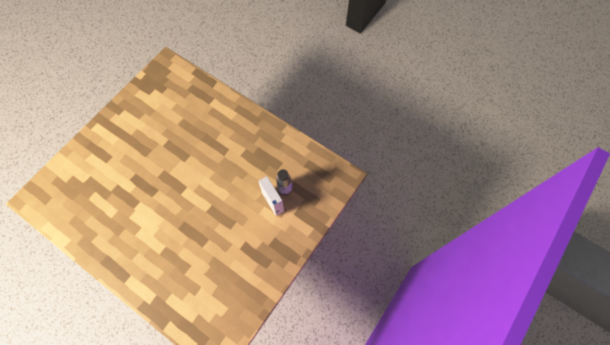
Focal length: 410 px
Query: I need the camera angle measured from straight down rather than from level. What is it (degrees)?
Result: 22°
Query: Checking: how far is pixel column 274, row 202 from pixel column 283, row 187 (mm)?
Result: 68mm
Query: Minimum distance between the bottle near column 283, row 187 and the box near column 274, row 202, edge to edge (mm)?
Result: 17mm
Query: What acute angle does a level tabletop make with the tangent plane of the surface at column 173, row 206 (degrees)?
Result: 0°
